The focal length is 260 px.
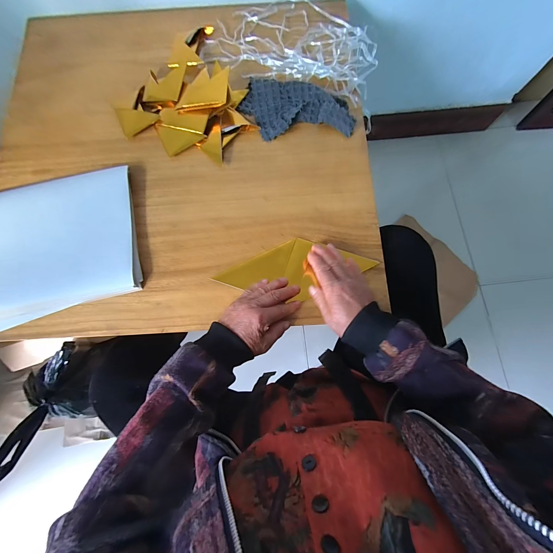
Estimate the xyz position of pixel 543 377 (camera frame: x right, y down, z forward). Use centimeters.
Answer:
(129.8, 48.9, 127.6)

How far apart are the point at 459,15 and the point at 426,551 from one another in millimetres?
1001

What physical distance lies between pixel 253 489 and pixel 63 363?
644 mm

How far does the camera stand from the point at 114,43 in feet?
1.785

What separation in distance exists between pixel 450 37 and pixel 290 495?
1.023 meters

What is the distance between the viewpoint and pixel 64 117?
0.488 metres

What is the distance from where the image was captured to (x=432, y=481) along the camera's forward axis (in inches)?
6.89

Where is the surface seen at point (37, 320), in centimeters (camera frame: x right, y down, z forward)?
(-37.1, 6.8, 41.0)

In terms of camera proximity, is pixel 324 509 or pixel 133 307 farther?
pixel 133 307

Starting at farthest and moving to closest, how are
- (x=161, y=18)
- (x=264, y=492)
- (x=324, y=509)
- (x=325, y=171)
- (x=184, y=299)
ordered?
1. (x=161, y=18)
2. (x=325, y=171)
3. (x=184, y=299)
4. (x=264, y=492)
5. (x=324, y=509)

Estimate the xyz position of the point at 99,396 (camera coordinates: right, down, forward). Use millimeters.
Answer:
(-315, 214, 468)

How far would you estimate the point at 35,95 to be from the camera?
1.616 feet

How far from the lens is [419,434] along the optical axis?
0.211m

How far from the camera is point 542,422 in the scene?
0.806 ft

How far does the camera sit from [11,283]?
42.5cm

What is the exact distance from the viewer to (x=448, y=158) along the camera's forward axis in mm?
933

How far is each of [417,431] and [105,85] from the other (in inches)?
28.42

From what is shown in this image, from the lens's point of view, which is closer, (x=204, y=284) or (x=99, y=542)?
(x=99, y=542)

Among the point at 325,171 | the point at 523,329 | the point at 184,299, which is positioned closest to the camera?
the point at 184,299

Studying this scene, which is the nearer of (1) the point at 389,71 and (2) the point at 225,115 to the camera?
(2) the point at 225,115

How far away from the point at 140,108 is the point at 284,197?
319mm

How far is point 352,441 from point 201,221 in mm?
373

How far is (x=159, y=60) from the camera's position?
1.760ft
